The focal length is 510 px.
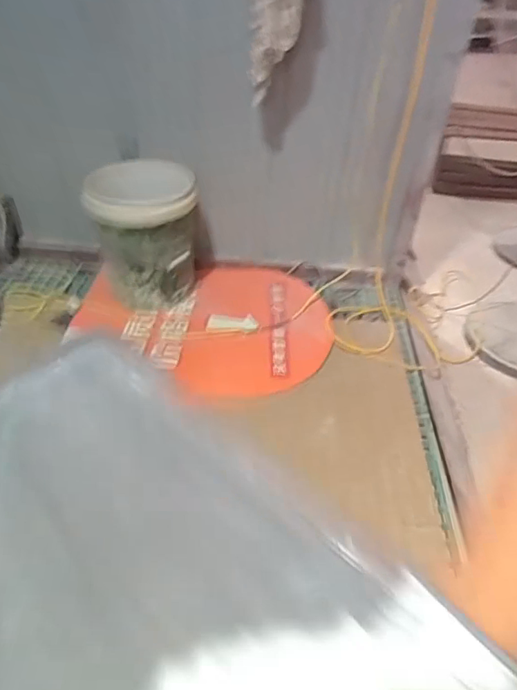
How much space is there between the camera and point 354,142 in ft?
5.708

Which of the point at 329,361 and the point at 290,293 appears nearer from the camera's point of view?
the point at 329,361

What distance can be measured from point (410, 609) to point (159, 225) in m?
1.321

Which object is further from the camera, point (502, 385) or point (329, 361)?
point (502, 385)

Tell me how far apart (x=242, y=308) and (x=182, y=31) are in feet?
2.745

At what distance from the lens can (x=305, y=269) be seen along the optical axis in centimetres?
177.9

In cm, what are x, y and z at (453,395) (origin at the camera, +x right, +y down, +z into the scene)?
(58.0, 14.9, 150.6)

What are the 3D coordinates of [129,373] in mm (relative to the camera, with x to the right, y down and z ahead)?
(-119, 26, 467)

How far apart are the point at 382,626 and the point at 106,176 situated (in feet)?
5.093

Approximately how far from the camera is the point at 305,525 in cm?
35.4

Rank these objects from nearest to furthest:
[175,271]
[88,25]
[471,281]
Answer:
1. [88,25]
2. [175,271]
3. [471,281]

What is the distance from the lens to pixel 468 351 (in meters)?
1.723

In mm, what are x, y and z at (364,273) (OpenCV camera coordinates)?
(370, -250, 1764)

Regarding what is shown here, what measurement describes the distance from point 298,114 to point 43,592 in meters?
1.500

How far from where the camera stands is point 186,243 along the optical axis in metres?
1.589

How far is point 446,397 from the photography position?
148.7 centimetres

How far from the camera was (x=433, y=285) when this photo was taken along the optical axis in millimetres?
2054

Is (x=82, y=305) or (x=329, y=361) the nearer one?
(x=329, y=361)

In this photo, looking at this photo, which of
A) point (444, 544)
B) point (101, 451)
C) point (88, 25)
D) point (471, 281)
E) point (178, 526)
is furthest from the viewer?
point (471, 281)

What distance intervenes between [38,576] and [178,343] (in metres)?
1.197

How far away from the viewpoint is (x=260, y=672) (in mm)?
235

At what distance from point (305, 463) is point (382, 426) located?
24.0cm

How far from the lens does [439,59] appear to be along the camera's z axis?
4.275 feet
